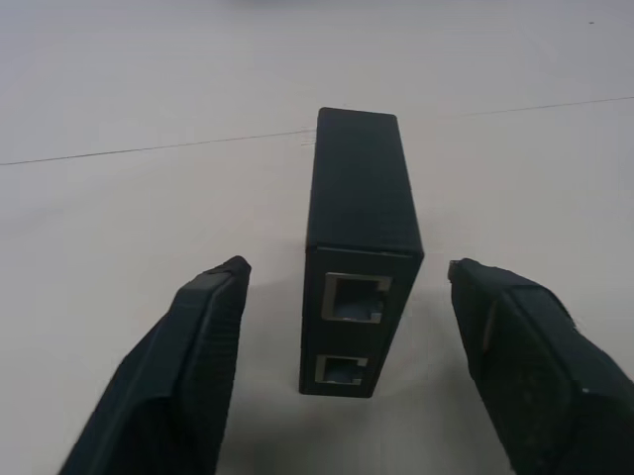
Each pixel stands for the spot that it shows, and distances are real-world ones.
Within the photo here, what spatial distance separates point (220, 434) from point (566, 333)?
0.211 feet

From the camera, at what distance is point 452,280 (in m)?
0.095

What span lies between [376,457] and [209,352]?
0.049 meters

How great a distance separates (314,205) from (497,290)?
3.8 cm

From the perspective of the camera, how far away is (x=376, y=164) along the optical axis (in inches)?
3.30

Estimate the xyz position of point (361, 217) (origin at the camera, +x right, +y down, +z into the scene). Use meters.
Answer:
(0.008, -0.004, 0.071)

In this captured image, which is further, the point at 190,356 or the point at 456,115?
the point at 456,115

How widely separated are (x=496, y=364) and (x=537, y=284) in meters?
0.017

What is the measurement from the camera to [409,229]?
0.069 metres

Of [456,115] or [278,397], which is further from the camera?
[456,115]

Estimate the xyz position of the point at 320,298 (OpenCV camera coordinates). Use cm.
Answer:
(0.1, 1.1, 7.2)

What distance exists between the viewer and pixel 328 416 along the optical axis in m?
0.095

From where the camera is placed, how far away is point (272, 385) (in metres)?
0.098

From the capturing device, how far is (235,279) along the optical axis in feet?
0.279

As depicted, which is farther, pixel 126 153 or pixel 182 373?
pixel 126 153

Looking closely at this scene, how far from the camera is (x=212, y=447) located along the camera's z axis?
0.070 metres

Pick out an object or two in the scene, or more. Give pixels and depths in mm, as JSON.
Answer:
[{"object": "small black box", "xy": [359, 246], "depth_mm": 66}]

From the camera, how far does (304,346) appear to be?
3.38 inches
